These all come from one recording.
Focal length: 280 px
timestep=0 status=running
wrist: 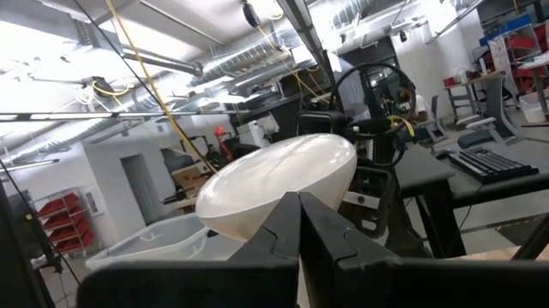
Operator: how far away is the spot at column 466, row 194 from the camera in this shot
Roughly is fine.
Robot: 103 cm
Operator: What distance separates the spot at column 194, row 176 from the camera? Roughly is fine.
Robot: 261 cm
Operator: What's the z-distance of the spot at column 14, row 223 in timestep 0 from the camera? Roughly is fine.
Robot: 79 cm
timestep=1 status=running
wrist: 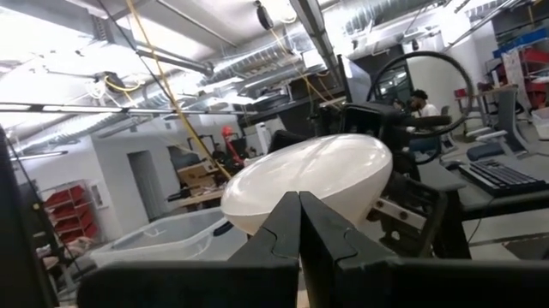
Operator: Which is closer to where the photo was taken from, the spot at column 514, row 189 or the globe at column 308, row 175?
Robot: the globe at column 308, row 175
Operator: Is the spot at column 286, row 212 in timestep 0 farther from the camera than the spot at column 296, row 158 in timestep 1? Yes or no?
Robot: no
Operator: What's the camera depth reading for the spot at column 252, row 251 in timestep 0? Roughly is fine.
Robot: 6 cm
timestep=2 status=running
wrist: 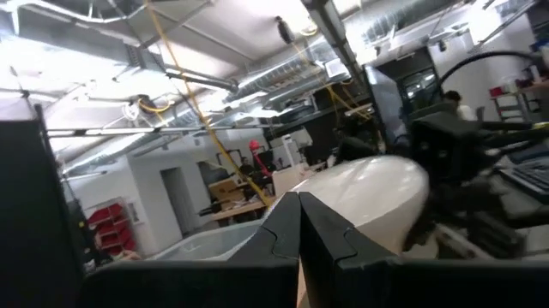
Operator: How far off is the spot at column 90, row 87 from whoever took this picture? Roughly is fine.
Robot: 284 cm
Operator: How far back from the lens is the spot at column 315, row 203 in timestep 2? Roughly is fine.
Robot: 9 cm
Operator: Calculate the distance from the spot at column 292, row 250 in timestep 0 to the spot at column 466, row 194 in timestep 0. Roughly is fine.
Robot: 121 cm
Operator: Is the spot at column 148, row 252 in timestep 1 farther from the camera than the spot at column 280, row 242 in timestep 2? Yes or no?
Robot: yes
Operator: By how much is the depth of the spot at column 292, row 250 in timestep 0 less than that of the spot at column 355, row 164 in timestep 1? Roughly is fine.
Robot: 8 cm
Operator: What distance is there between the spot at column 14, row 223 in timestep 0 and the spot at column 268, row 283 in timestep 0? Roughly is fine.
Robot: 108 cm
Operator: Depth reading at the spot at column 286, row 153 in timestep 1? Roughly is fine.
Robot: 18 cm
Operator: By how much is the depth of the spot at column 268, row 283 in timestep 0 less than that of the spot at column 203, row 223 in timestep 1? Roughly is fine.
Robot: 103 cm
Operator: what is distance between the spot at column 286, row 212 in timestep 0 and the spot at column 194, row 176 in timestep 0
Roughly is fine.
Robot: 265 cm
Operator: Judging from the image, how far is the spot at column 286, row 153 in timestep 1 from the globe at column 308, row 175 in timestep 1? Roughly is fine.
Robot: 4 cm
